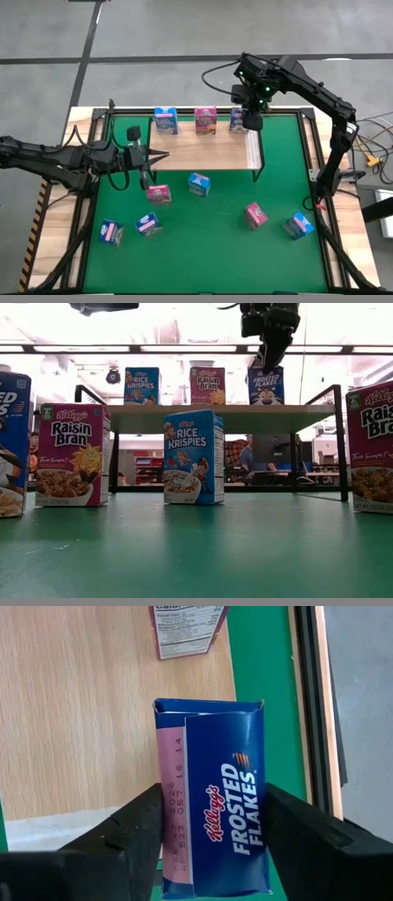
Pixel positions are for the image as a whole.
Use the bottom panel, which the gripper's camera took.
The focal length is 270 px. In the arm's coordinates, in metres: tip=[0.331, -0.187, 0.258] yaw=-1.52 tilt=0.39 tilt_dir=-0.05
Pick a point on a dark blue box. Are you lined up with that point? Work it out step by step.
Dark blue box: at (215, 803)
Going straight down, the gripper lands at: (217, 797)
Offset right in the picture ≈ -0.004 m
Offset up in the picture ≈ 0.001 m
Picture right, in the arm's axes = (cos(yaw), sin(yaw)) = (cos(-1.52), sin(-1.52)) = (0.051, -0.999)
Picture up, in the arm's axes = (-sin(yaw), cos(yaw)) = (0.999, 0.051)
Move = offset right × picture right + offset up × picture up = -0.004 × (0.051, -0.999) + 0.001 × (0.999, 0.051) = (0.001, 0.004) m
Target = tip + move = (0.331, -0.187) + (0.001, 0.004) = (0.332, -0.183) m
Length of the move = √(0.001² + 0.004²) = 0.004 m
Lined up (within 0.02 m)? 0.004 < 0.02, so yes
